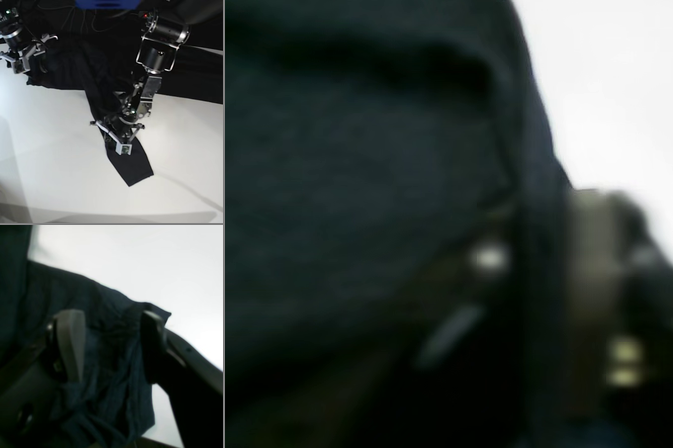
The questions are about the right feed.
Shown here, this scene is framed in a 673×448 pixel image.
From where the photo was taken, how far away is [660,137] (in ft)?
0.369

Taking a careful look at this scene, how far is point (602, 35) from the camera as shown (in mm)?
115

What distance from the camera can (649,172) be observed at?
111mm

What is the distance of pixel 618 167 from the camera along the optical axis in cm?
11.0

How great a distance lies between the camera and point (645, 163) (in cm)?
11.1

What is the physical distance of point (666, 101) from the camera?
0.114m

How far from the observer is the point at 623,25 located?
117mm
